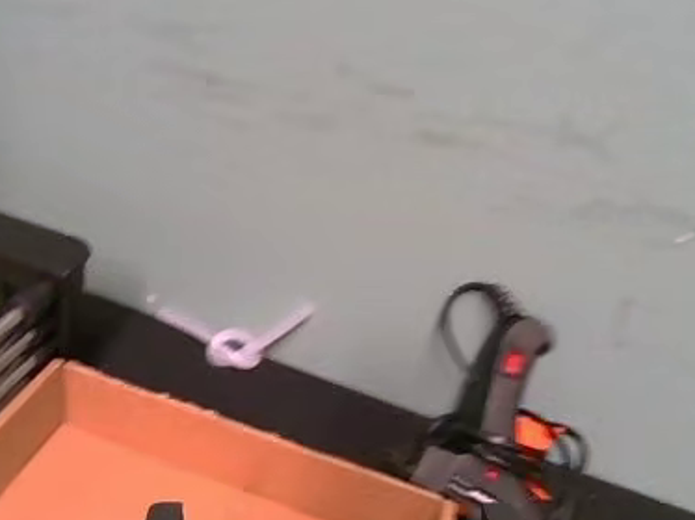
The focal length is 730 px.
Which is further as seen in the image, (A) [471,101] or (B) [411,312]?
(B) [411,312]

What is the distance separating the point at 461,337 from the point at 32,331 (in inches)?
8.39

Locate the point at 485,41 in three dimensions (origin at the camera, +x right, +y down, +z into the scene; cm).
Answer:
(5.8, -9.2, 32.0)

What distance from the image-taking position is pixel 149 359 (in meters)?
0.415

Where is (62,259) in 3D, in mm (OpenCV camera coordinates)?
(-132, 0, 331)

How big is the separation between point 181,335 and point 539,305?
0.210 meters

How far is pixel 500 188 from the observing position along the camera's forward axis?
346 mm

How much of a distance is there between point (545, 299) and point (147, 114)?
22.6cm

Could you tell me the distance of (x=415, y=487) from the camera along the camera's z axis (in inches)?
12.78

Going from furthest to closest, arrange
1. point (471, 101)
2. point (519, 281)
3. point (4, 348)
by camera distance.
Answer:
point (519, 281) > point (471, 101) > point (4, 348)

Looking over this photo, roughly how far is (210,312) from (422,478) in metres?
0.170

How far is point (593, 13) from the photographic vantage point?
0.303 metres

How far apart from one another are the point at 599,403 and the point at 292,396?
165 millimetres

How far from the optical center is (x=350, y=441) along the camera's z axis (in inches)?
15.40

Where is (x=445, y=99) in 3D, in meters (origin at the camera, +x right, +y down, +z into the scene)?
(0.043, -0.072, 0.336)

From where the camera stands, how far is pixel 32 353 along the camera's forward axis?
12.96 inches

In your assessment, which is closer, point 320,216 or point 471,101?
point 471,101

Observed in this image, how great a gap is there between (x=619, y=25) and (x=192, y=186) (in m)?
0.222

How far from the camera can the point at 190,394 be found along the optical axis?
0.398 m

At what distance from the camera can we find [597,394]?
0.381m

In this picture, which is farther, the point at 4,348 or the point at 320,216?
the point at 320,216

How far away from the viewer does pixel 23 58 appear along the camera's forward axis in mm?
396

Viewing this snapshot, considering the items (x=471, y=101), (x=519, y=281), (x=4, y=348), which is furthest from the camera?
(x=519, y=281)
